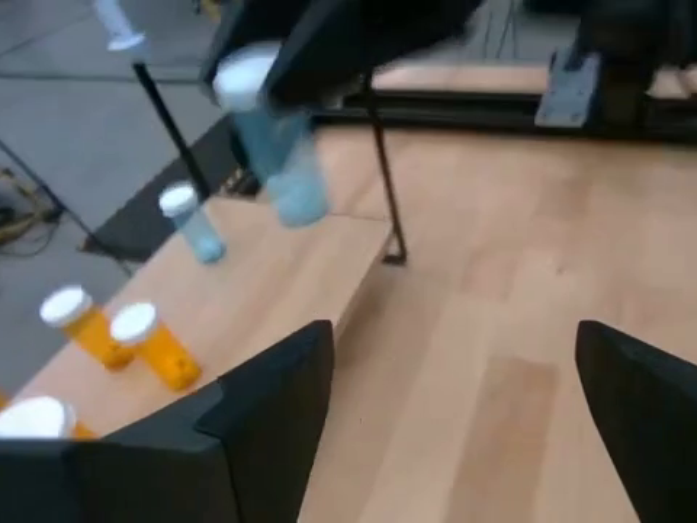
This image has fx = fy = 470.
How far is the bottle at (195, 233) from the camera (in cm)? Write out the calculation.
True size ≈ 6.8 cm
Edge pixels: (170, 186), (211, 262)
Apparent size = √((211 − 170)² + (262 − 186)²) = 86 px
Depth = focal length × true size / apparent size = 470 × 6.8 / 86 = 37.2 cm
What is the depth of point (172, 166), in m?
2.265
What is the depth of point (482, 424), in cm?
30.2
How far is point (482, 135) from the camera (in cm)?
53.5
